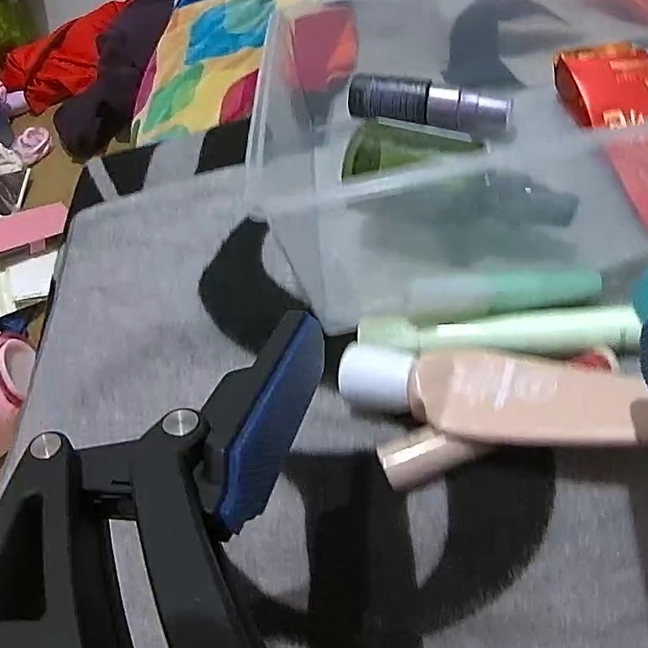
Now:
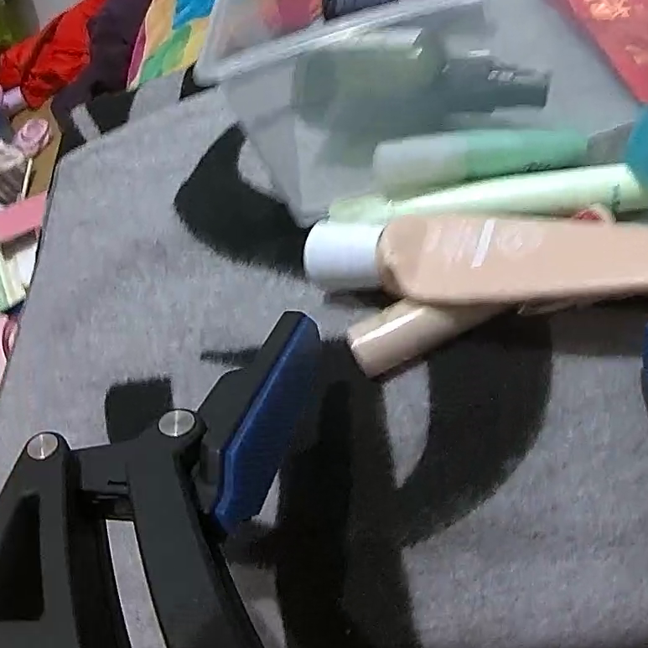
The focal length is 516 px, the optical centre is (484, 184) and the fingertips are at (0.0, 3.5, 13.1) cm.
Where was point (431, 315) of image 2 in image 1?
[453, 444]
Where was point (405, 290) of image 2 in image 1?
[432, 423]
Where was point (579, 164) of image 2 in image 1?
[592, 302]
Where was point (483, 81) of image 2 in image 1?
[506, 202]
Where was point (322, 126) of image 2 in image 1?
[350, 236]
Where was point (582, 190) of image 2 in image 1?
[593, 332]
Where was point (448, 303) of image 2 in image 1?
[471, 438]
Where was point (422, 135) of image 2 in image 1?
[452, 270]
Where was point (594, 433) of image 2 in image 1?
[587, 548]
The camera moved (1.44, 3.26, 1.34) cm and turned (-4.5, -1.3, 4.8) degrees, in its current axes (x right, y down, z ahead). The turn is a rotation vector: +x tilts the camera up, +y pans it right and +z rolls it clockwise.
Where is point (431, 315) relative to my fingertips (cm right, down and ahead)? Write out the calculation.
In image 1: (453, 444)
Lens distortion: too large to triangulate
Depth ≈ 13.3 cm
Right of the camera = (x - centre x) · depth / focal length = (431 - 484) · 13.3 / 516 = -1.4 cm
Down from the camera = (y - centre y) · depth / focal length = (315 - 184) · 13.3 / 516 = 3.4 cm
From the fingertips = (right, down, depth) - fingertips = (-1.4, 3.4, 13.3) - (0.0, 3.5, 13.1) = (-1.4, -0.1, 0.2) cm
Between the fingers? yes
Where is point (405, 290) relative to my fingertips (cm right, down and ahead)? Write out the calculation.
In image 1: (432, 423)
Lens distortion: too large to triangulate
Depth ≈ 13.5 cm
Right of the camera = (x - centre x) · depth / focal length = (405 - 484) · 13.5 / 516 = -2.1 cm
Down from the camera = (y - centre y) · depth / focal length = (290 - 184) · 13.5 / 516 = 2.8 cm
From the fingertips = (right, down, depth) - fingertips = (-2.1, 2.8, 13.5) - (0.0, 3.5, 13.1) = (-2.1, -0.7, 0.4) cm
Between the fingers? maybe
